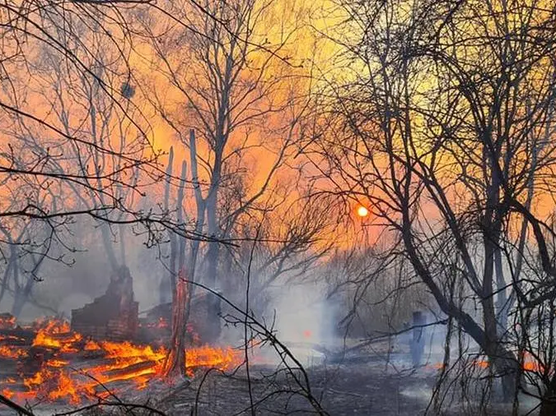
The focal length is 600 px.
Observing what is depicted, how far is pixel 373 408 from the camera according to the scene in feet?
35.5

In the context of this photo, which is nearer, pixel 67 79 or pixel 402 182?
pixel 402 182

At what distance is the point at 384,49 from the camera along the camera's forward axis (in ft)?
25.5

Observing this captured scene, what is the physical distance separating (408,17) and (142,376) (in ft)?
38.3

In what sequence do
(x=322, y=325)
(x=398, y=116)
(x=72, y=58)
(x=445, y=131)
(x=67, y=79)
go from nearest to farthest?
(x=72, y=58) → (x=445, y=131) → (x=398, y=116) → (x=67, y=79) → (x=322, y=325)

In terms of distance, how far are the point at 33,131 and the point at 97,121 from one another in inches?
100.0

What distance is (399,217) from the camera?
1003 centimetres

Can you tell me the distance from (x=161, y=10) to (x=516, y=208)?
4.11 metres

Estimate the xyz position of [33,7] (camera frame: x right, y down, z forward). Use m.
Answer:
(-1.44, -1.18, 3.45)

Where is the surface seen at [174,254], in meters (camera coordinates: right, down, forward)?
(-2.79, 1.25, 15.95)

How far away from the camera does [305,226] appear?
21336mm

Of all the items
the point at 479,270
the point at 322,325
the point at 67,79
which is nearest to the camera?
the point at 479,270

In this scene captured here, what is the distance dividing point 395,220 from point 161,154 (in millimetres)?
6206

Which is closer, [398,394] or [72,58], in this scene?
[72,58]

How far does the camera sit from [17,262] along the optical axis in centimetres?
3014

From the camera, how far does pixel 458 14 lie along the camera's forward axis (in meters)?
6.91

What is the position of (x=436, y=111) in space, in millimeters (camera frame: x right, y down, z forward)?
(1785, -1094, 6851)

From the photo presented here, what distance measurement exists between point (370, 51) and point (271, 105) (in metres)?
14.0

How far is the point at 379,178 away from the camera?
27.4 ft

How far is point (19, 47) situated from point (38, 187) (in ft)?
3.70

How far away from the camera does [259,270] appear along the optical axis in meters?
24.8

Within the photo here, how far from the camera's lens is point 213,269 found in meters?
22.8

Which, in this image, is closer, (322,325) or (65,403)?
(65,403)
